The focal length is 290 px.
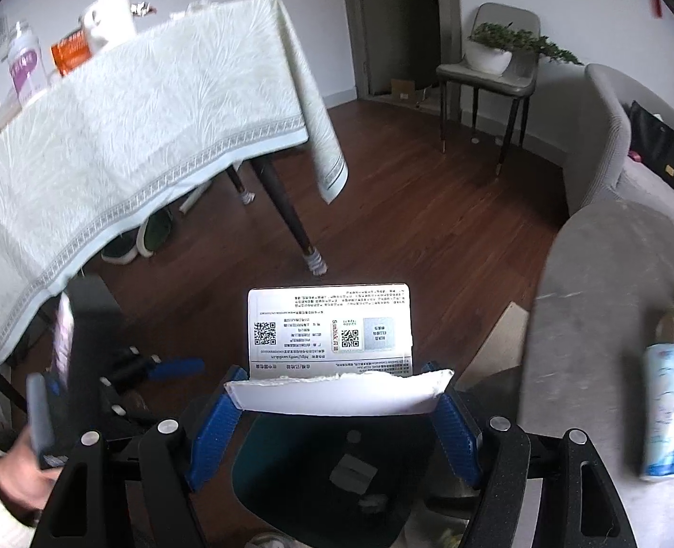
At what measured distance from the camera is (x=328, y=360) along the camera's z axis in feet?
0.359

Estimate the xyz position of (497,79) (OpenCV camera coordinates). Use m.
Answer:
(0.660, -0.809, 0.869)

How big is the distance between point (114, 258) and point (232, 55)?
1093mm

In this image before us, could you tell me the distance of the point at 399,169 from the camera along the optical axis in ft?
3.924

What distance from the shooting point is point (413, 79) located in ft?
6.591

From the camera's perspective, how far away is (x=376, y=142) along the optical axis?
1.402m

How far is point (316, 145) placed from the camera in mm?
509

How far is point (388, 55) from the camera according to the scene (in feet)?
5.870

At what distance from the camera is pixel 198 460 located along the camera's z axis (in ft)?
0.203

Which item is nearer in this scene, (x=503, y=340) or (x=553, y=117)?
(x=503, y=340)

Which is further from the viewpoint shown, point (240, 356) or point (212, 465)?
point (240, 356)

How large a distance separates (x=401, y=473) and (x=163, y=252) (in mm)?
1119

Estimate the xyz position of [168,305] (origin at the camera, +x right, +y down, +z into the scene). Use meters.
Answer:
(-0.559, 0.100, 0.853)

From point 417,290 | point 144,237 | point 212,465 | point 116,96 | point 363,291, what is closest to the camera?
point 212,465

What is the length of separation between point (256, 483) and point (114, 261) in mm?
1178

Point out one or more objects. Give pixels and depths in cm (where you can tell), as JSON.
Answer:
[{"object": "round grey table", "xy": [587, 300]}, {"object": "cloth-covered table", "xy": [120, 134], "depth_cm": 29.3}, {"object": "blue tissue packet", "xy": [672, 410]}, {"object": "white printed card", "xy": [329, 334], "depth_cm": 11.4}, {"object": "bin", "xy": [267, 448], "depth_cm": 36.5}]

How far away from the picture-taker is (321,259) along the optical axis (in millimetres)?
838

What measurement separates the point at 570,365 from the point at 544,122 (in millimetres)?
1616
